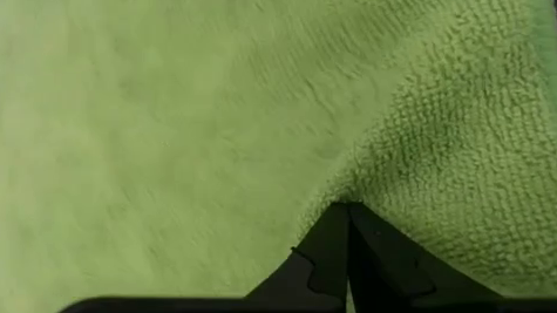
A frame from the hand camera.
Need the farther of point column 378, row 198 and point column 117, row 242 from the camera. Point column 117, row 242.
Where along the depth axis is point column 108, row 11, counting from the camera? 16 centimetres.
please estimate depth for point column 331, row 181 11 centimetres.
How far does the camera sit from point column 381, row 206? 10 centimetres.
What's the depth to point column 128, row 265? 16 centimetres.
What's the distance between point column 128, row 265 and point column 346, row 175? 10 centimetres.
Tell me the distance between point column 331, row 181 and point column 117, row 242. 10 centimetres.
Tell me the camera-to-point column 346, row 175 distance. 11 centimetres.
